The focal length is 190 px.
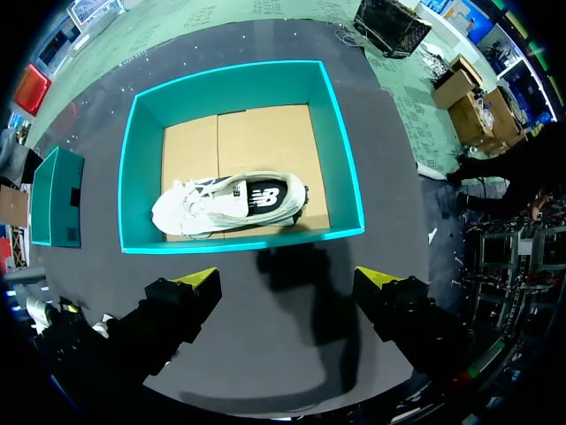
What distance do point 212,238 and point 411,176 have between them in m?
0.486

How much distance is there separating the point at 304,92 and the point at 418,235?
0.435 meters

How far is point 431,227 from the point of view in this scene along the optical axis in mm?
1197

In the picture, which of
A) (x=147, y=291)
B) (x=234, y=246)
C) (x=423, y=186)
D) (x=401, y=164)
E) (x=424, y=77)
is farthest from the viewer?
(x=424, y=77)

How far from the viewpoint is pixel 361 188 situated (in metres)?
0.387

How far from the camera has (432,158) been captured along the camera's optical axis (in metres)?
1.268

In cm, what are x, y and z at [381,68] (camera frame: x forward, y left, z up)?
(136.2, -96.5, 137.8)

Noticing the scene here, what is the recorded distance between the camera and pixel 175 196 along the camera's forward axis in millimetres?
278

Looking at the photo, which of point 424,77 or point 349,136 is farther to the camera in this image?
point 424,77

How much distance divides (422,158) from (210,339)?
176.6 cm

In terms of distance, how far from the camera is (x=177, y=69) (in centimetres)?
51.2

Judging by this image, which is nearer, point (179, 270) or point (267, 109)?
point (179, 270)

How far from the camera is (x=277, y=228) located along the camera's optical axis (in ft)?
1.183

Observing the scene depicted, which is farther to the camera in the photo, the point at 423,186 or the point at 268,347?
the point at 423,186

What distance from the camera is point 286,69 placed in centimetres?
27.7

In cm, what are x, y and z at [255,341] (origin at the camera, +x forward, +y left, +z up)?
(32.6, 7.0, -30.1)

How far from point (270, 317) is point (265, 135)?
38.3cm

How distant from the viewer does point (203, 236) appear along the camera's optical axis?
1.057ft

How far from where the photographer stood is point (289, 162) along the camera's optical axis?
0.376 meters

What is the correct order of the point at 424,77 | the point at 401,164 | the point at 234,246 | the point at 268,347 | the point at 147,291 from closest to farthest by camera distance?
1. the point at 147,291
2. the point at 234,246
3. the point at 268,347
4. the point at 401,164
5. the point at 424,77

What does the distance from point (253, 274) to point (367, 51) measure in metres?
2.261

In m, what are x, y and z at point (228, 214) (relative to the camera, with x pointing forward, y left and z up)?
(0.266, 0.086, -0.016)

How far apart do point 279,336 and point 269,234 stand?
0.229m
